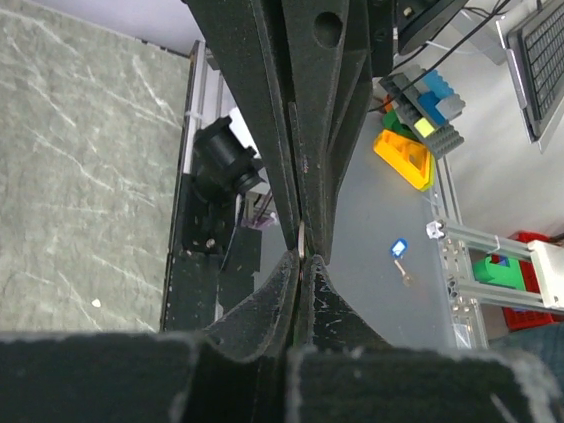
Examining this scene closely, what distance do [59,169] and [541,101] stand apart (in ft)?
2.093

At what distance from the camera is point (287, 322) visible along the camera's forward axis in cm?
8.7

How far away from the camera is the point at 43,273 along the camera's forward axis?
51.0 centimetres

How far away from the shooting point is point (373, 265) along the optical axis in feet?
2.384

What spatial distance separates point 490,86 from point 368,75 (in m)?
1.071

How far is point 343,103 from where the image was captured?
0.493ft

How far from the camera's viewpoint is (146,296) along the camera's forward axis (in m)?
0.547

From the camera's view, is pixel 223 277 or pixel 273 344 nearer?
pixel 273 344

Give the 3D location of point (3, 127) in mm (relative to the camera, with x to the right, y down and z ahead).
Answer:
(-341, -103, 562)

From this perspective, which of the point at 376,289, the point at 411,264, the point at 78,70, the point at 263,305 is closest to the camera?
the point at 263,305

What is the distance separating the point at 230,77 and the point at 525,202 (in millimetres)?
1801

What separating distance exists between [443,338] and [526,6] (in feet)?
1.775

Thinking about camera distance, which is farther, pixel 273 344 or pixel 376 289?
pixel 376 289

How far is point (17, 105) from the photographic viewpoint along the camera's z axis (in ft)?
1.908

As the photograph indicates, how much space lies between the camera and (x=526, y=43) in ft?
1.708

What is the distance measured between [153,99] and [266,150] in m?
0.593

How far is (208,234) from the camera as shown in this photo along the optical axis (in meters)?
0.612

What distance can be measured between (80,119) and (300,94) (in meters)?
0.565

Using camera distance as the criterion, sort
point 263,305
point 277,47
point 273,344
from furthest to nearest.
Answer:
1. point 277,47
2. point 263,305
3. point 273,344

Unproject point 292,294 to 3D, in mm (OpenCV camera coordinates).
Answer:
(3, 20, 104)

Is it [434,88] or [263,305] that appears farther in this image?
[434,88]

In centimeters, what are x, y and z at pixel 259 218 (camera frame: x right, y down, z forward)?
(-3.2, 1.1, 66.4)

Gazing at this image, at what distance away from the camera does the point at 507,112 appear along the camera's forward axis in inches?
45.93
